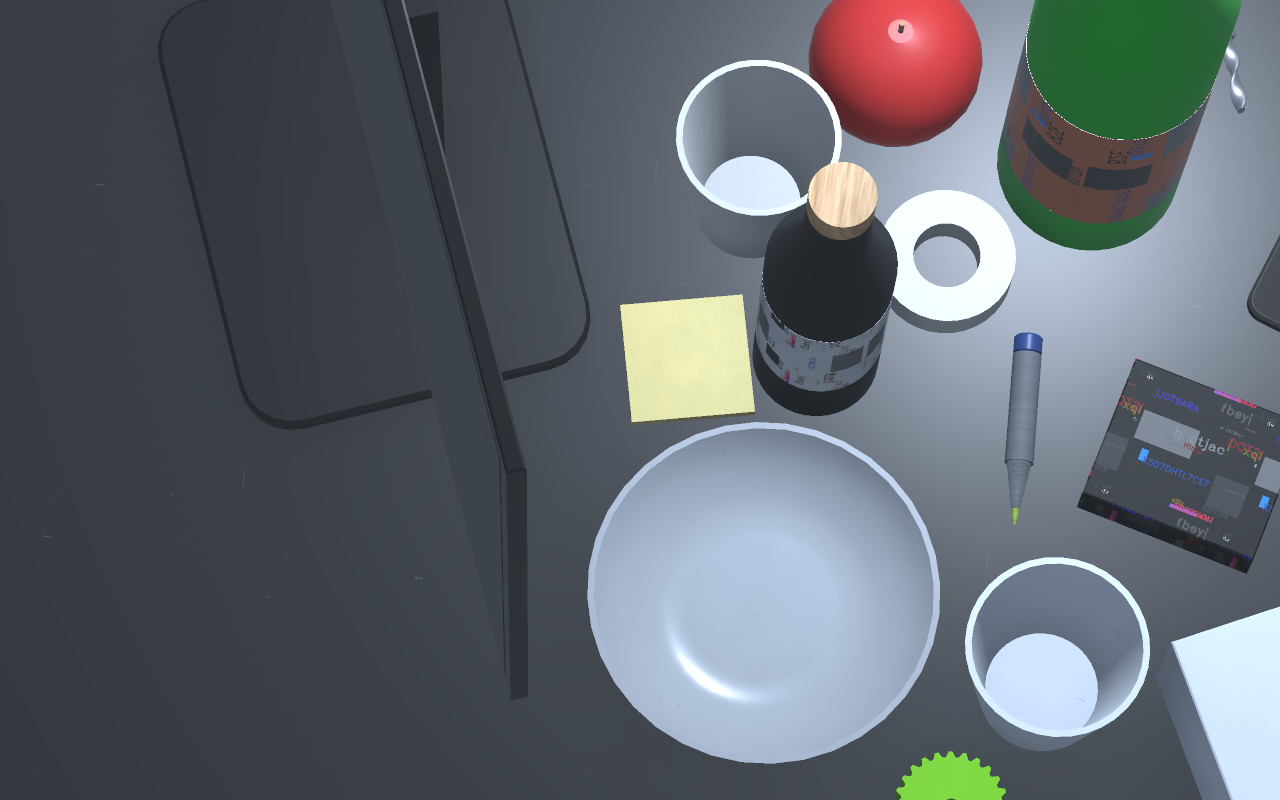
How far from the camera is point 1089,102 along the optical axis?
7.550ft

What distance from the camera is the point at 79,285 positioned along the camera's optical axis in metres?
2.467

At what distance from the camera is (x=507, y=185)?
97.47 inches

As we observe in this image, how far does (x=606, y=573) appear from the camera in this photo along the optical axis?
2406 millimetres

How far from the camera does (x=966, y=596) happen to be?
2431mm

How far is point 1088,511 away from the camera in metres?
2.443

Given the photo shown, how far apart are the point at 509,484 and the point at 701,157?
52.1cm

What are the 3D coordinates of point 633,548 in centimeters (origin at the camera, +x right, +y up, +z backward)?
(-0.3, -6.9, -241.8)

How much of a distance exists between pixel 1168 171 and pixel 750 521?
254 millimetres

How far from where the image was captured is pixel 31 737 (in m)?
2.403

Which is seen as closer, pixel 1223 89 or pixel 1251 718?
pixel 1251 718

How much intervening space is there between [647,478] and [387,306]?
0.153 meters

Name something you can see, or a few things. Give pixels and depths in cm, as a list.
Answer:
- monitor [335,244]: 246.5 cm
- marker [1022,415]: 244.3 cm

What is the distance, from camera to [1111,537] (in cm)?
244.1

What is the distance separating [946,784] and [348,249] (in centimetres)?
38.1

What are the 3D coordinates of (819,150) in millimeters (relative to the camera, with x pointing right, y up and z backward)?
(84, 117, -2432)
